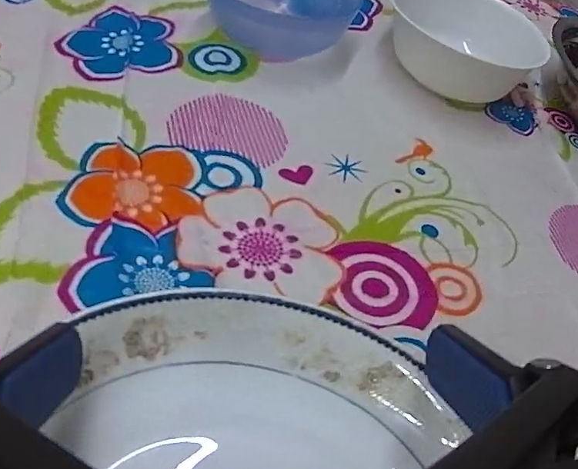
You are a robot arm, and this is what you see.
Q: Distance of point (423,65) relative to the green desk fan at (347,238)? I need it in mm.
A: The camera can't see the green desk fan from here.
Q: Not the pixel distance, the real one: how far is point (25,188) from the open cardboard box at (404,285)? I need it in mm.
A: I can't answer that: there isn't an open cardboard box in the photo.
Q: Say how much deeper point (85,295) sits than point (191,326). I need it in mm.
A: 35 mm.
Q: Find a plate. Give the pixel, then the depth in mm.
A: (247,404), 178 mm
